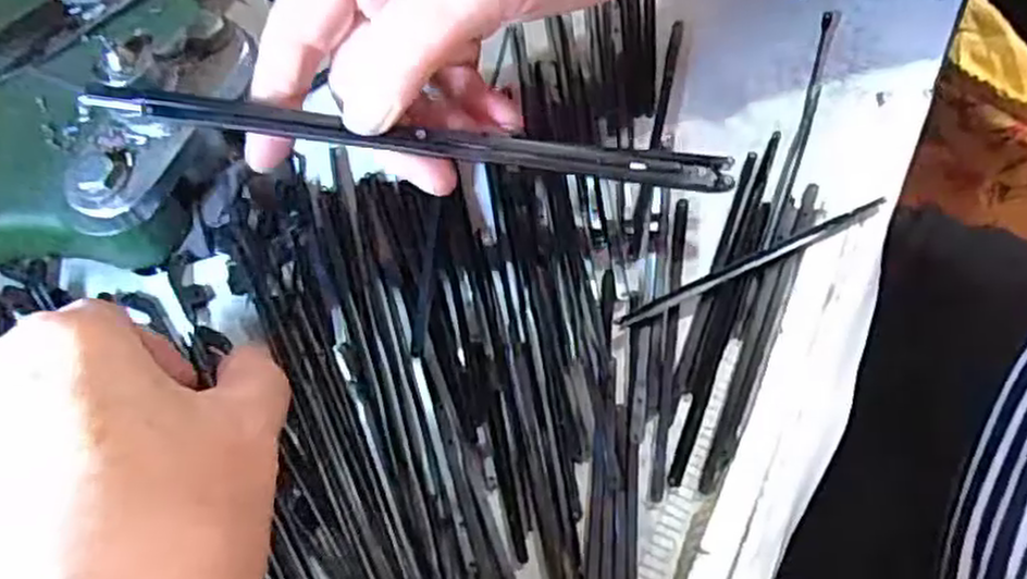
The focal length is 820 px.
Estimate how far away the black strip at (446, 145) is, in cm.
24.0
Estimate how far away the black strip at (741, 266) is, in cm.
26.0
